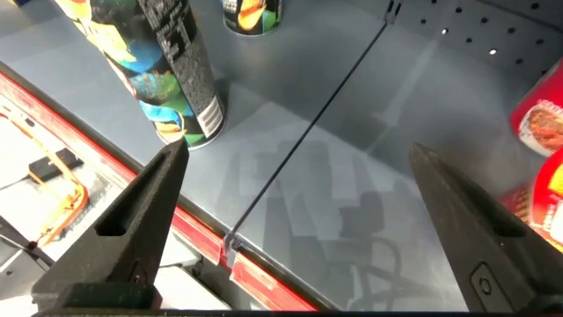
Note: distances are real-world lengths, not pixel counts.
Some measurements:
The direct distance between point (46, 99) and point (339, 101) works out to 309 mm.
Depth comparison of point (339, 101) and point (304, 20): the farther is point (304, 20).
The range from the camera to point (46, 99) is 301 mm.
The depth at point (259, 274) is 226 mm.
A straight line from point (259, 274) to point (327, 113) would be 163 mm long.
From the lens, point (531, 292) is about 63 mm away.
